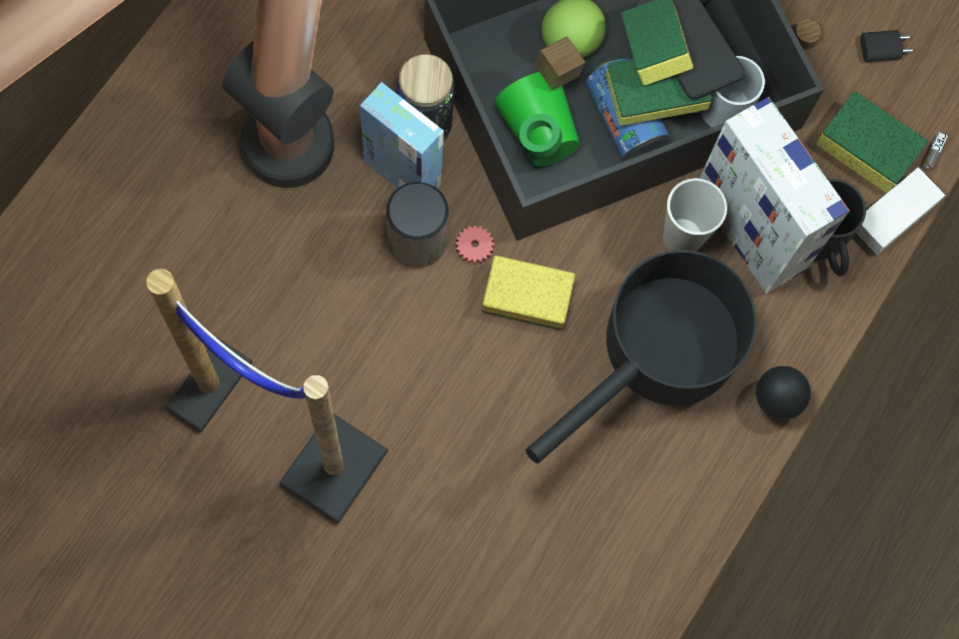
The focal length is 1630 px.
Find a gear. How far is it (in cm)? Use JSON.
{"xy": [470, 250], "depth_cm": 202.2}
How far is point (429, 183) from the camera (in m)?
2.001
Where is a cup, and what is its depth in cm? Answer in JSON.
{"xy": [693, 214], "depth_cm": 203.4}
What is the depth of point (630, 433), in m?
1.975
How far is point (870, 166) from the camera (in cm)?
204.7
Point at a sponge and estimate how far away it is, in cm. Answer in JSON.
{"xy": [527, 293], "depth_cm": 198.7}
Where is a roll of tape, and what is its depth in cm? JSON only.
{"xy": [537, 123], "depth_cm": 198.6}
